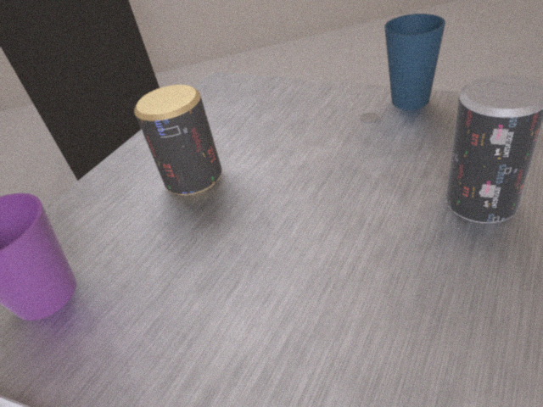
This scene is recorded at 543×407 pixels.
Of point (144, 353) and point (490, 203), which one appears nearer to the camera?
point (144, 353)

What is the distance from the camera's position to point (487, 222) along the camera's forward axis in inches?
15.93

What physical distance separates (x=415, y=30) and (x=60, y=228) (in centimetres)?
50.8

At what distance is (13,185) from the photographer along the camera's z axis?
200.1cm

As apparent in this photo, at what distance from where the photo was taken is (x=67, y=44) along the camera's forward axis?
1.447 m

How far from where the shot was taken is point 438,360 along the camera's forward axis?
318 millimetres

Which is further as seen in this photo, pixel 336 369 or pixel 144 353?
pixel 144 353

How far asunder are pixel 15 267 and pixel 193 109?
0.223 m

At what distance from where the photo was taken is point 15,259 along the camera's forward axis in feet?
1.163

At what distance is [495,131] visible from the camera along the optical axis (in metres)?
0.343

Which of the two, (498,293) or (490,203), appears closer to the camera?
(498,293)

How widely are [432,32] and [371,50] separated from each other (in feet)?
6.977

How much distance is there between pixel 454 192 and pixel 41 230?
0.374 metres

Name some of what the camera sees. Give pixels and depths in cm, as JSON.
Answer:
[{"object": "can", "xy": [493, 147], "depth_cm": 35.3}, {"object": "cup", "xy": [31, 259], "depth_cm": 36.7}]

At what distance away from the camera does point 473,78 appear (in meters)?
2.063

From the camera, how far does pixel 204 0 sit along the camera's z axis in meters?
2.538

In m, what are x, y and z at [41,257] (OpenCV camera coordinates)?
(-0.199, 0.047, 0.376)

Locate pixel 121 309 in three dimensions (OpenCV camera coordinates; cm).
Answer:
(-13.9, 9.8, 40.3)
